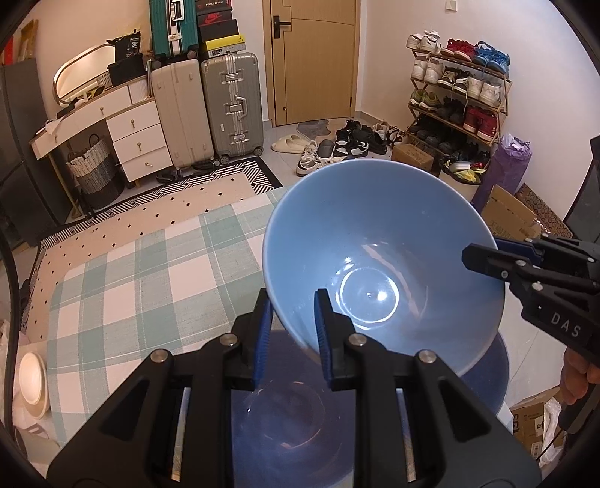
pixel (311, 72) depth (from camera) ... 2.037 meters
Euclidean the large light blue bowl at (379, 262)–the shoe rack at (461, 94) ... 1.660 meters
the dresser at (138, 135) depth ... 1.300 meters
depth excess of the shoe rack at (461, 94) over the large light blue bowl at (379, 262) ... 0.804 meters
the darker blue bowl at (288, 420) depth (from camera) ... 0.233 meters
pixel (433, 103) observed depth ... 1.344 meters
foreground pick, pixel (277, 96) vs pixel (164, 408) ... pixel (164, 408)
